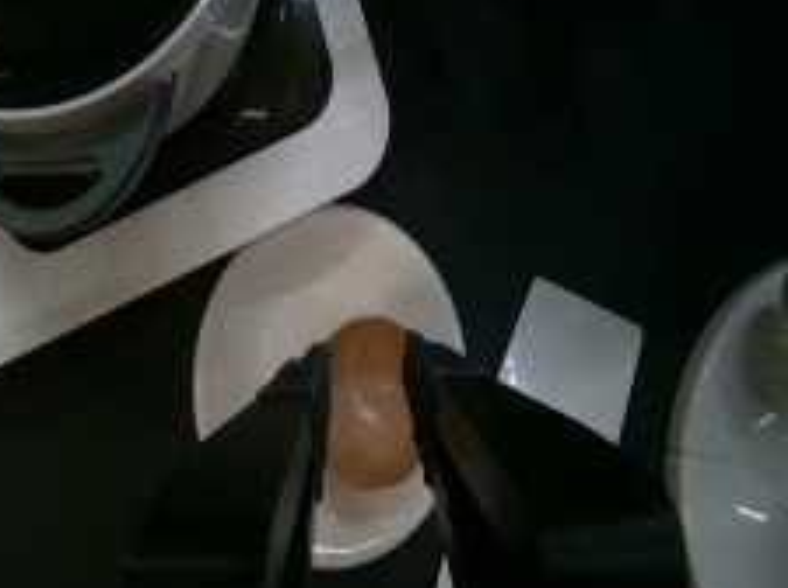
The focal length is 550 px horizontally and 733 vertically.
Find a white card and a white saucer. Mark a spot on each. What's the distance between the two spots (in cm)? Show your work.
White card: pixel (569, 355), depth: about 27.6 cm
White saucer: pixel (278, 344), depth: about 26.5 cm
Offset across the image: about 14.5 cm
Depth offset = 27.6 - 26.5 = 1.1 cm
Total distance = sqrt(offset across the image^2 + depth offset^2) = sqrt(14.5^2 + 1.1^2) = 14.5 cm
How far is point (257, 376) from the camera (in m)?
0.26
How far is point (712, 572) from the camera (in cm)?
26.8
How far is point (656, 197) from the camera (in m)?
0.28
